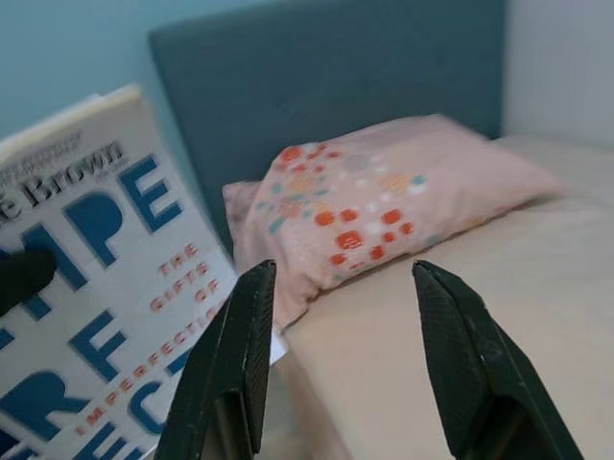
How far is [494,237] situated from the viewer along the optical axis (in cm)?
74.6

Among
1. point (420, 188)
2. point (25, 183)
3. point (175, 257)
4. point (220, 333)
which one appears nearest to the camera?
point (220, 333)

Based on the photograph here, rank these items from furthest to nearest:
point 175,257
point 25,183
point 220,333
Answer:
point 175,257, point 25,183, point 220,333

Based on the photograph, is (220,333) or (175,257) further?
(175,257)

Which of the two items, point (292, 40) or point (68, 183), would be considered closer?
point (68, 183)

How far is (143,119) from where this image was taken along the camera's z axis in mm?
182

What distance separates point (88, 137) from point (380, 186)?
634mm

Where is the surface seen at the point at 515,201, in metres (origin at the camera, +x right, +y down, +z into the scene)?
(0.421, -0.048, 0.780)

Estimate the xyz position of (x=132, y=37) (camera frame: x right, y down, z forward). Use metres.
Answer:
(-0.366, -0.394, 0.807)

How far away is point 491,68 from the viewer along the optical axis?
103.0 centimetres

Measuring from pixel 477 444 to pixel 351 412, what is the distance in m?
0.482

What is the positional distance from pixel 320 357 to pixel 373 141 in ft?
1.624

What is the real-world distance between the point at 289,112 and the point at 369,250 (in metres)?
0.391

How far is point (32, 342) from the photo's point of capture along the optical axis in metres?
0.164

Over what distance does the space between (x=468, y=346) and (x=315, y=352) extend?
0.565 m

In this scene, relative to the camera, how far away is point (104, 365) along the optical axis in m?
0.187

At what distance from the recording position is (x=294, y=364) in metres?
0.628

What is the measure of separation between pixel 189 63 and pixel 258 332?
84.1 centimetres

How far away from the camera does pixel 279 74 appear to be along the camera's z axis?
0.856 m

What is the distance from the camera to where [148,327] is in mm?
197

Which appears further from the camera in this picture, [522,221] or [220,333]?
[522,221]

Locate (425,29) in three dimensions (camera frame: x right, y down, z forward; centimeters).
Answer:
(28.2, -47.0, 92.1)

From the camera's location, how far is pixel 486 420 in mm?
71
